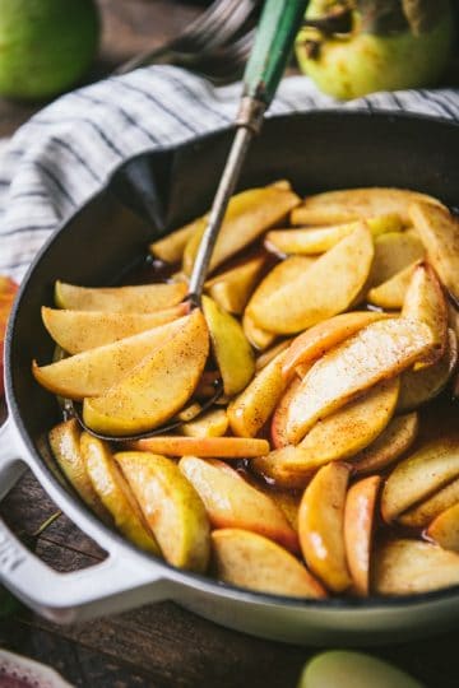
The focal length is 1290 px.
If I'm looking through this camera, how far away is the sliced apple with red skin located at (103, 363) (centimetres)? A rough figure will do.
It's about 53 centimetres away.
